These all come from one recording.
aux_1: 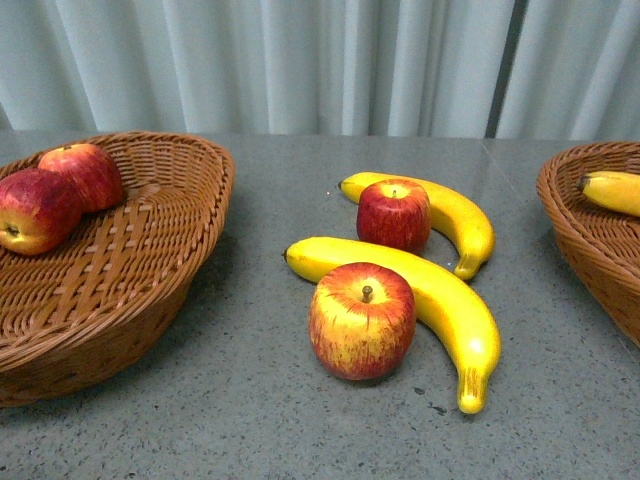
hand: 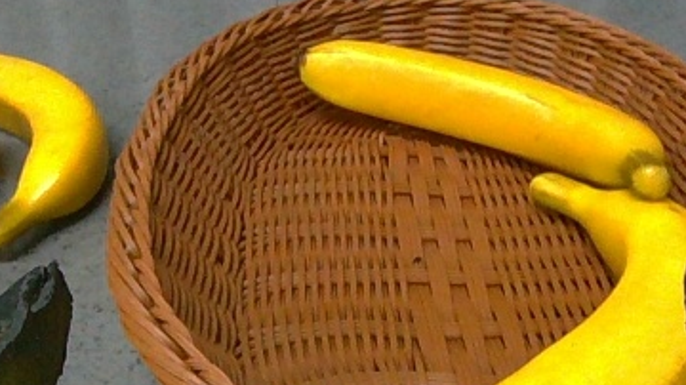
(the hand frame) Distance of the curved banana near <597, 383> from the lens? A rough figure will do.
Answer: approx. 22 centimetres
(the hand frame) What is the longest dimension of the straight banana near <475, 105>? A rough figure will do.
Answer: approx. 18 centimetres
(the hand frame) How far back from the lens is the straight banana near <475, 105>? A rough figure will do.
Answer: approx. 37 centimetres
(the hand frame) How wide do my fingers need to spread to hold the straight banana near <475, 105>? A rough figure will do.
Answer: approx. 4 centimetres
